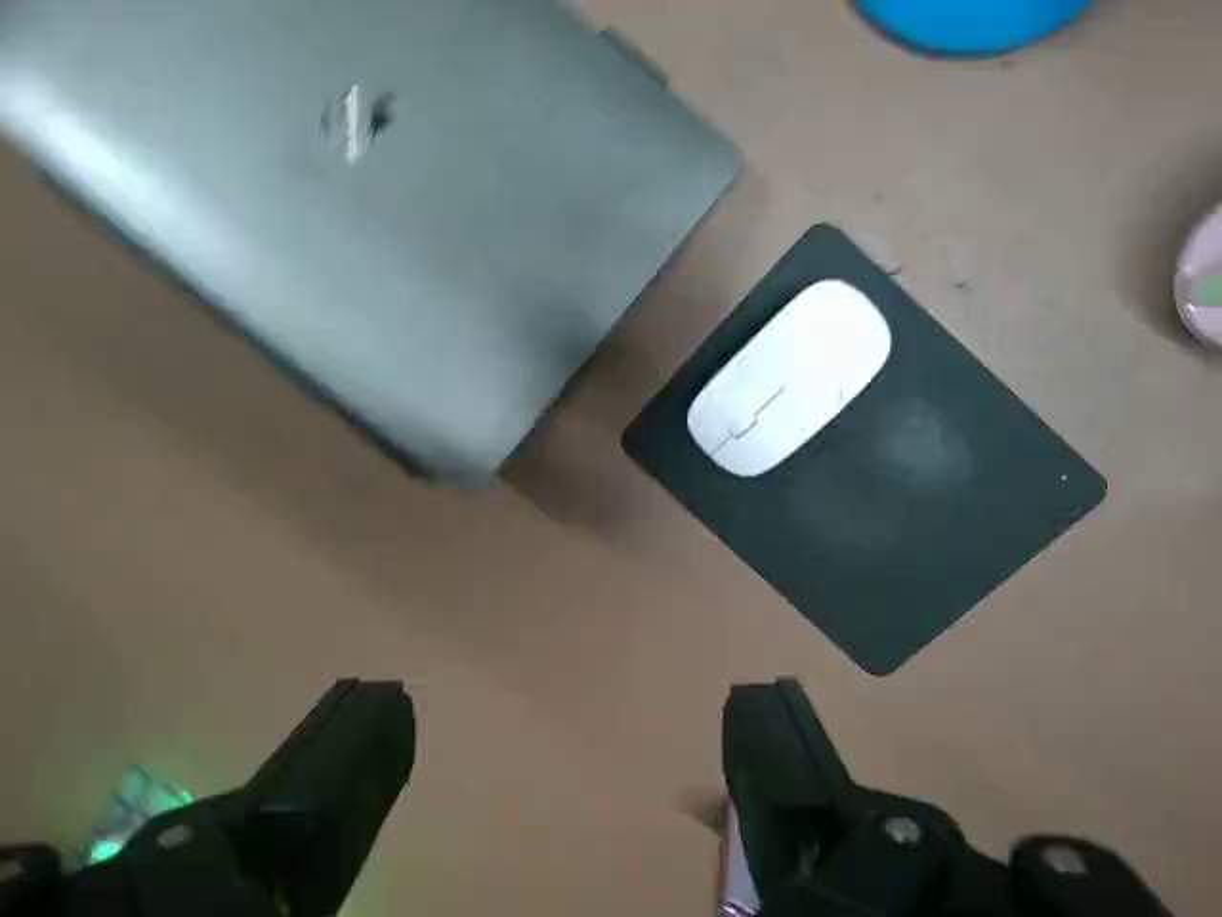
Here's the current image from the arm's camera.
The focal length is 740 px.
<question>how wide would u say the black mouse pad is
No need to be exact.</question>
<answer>21 centimeters.</answer>
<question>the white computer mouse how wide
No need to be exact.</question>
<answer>6 centimeters.</answer>
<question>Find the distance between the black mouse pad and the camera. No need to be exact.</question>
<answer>39 centimeters.</answer>
